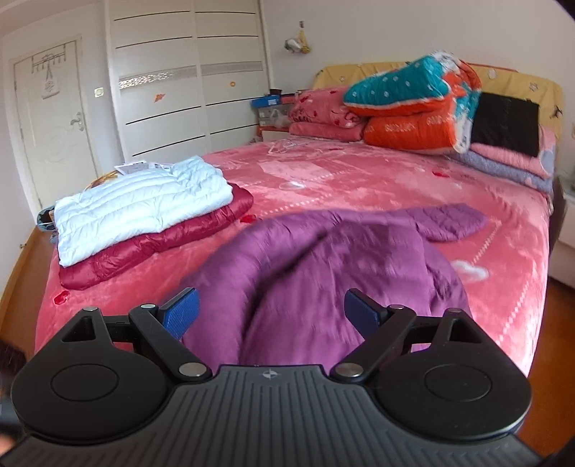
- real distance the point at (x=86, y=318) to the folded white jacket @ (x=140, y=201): 48.0 cm
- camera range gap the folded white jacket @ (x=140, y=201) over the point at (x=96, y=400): 45.5 cm
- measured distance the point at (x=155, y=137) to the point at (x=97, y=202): 192.0 cm
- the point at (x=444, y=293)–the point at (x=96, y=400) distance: 33.4 cm
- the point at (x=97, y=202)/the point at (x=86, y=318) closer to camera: the point at (x=86, y=318)
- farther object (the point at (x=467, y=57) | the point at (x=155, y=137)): the point at (x=155, y=137)
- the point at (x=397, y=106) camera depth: 104.4 cm
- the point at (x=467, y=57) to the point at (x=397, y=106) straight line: 74.3 cm
